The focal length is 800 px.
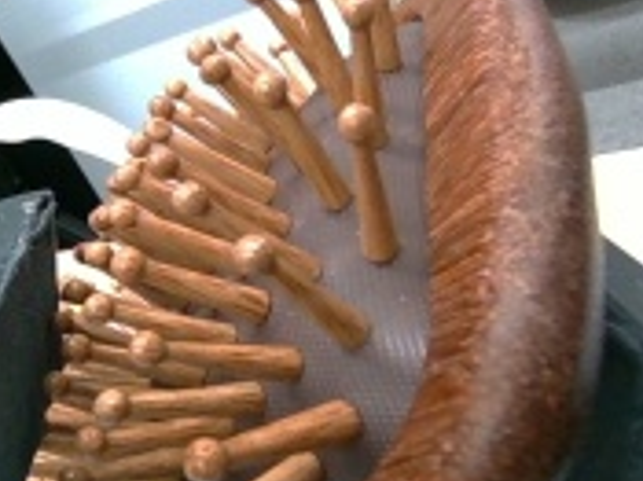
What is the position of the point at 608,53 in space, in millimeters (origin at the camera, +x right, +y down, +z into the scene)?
(538, -360, 1605)

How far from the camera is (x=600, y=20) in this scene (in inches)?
67.24

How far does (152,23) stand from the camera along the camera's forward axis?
145.6 cm

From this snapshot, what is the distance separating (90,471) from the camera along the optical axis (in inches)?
3.75

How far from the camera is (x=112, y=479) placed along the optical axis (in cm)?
9.5

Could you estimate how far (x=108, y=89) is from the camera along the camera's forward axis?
1572 millimetres

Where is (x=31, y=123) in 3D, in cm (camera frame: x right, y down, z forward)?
(-5.9, -2.4, 15.6)

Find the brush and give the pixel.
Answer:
[450, 317]

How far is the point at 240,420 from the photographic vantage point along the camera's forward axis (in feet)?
0.308

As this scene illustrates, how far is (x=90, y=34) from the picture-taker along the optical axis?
1.507 meters

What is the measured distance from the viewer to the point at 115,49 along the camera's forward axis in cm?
151.2
